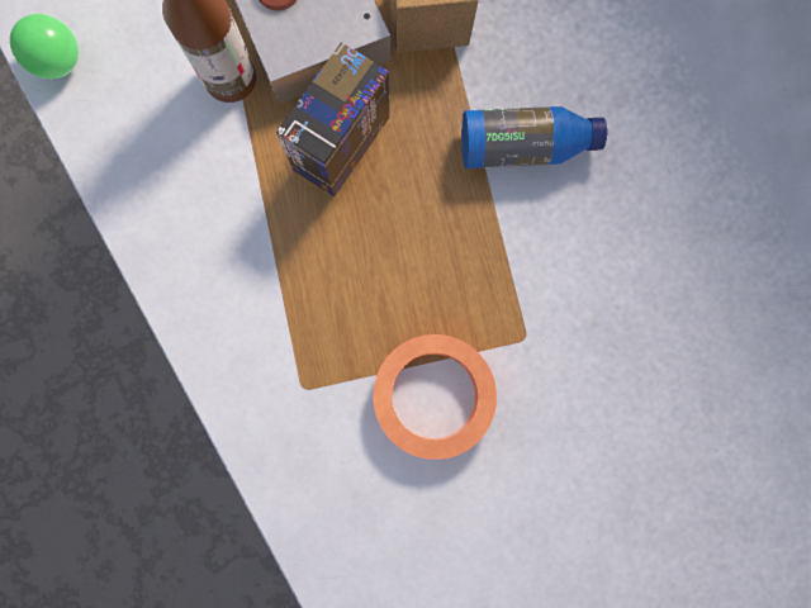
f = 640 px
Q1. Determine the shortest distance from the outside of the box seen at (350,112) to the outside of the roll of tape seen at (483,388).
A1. Roughly 15.5 centimeters.

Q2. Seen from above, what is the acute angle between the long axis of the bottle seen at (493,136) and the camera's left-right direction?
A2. Roughly 3°.

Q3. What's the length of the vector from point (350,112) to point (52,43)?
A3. Roughly 28.7 centimeters.

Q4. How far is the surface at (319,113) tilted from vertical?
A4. Roughly 90°.

